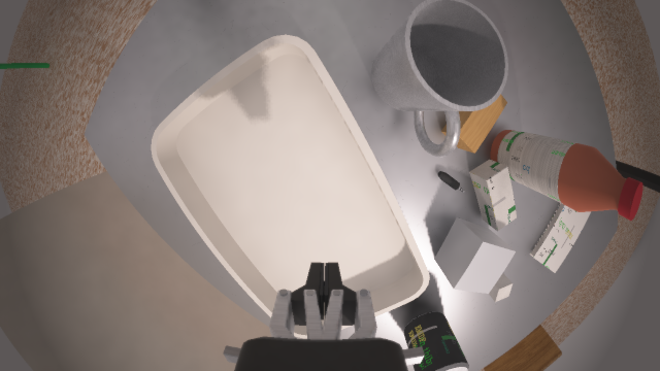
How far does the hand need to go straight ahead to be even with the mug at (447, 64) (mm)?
80 millimetres.

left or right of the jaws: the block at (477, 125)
Right.

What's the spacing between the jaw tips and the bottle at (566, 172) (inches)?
8.4 inches.

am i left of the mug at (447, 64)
Yes.

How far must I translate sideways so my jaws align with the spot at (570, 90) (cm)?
37.6 centimetres right.

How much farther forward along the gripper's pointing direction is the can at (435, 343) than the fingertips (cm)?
4.1 centimetres.

